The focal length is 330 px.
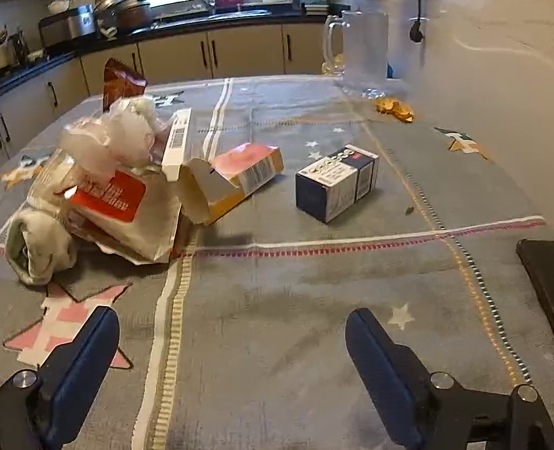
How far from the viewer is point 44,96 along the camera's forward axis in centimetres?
115.4

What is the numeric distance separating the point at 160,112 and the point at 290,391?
1.574 ft

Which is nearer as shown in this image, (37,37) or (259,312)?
(259,312)

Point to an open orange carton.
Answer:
(238, 176)

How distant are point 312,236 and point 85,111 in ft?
1.79

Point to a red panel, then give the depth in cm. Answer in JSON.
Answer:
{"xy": [124, 203], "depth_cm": 22.2}

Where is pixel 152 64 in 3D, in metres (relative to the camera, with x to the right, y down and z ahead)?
(-0.616, -0.830, 1.477)

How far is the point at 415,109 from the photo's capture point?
19.26 inches

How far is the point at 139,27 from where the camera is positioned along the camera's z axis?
1.62m

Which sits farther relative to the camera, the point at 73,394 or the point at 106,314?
the point at 106,314

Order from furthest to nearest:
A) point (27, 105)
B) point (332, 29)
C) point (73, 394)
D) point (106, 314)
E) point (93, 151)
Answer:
point (27, 105), point (332, 29), point (93, 151), point (106, 314), point (73, 394)

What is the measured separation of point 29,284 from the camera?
0.658 ft

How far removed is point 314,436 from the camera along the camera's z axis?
0.14 meters

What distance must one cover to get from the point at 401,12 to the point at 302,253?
36.41 inches

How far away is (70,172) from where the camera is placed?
0.672 feet

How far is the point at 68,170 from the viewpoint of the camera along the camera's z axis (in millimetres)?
208

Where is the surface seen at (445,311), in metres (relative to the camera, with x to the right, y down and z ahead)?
(0.109, 0.055, 0.189)

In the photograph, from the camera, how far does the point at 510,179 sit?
320mm

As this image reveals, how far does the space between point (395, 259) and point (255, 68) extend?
5.028 feet
